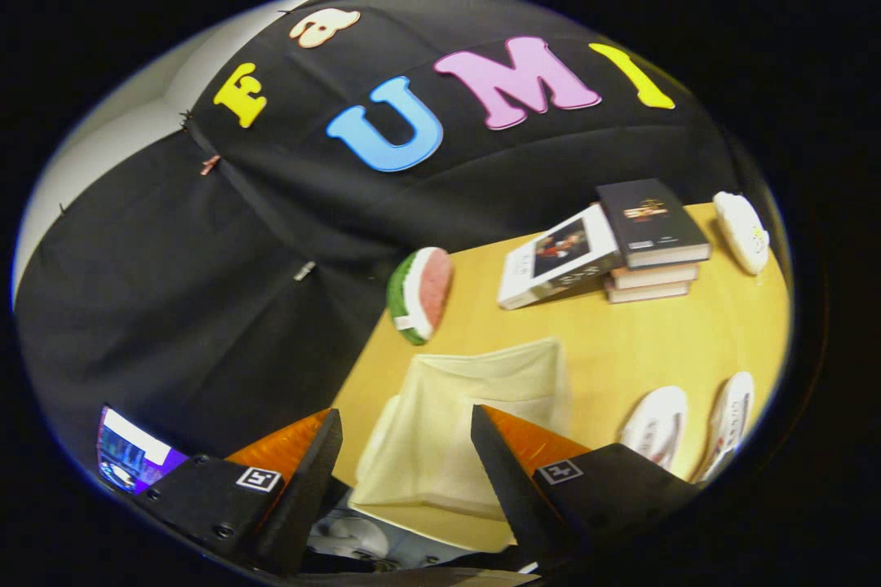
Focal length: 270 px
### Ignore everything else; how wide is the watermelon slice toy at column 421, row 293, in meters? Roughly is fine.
Roughly 0.14 meters

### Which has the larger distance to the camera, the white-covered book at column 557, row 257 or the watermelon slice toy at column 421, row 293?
The watermelon slice toy

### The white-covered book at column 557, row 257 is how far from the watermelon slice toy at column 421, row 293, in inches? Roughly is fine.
Roughly 12 inches

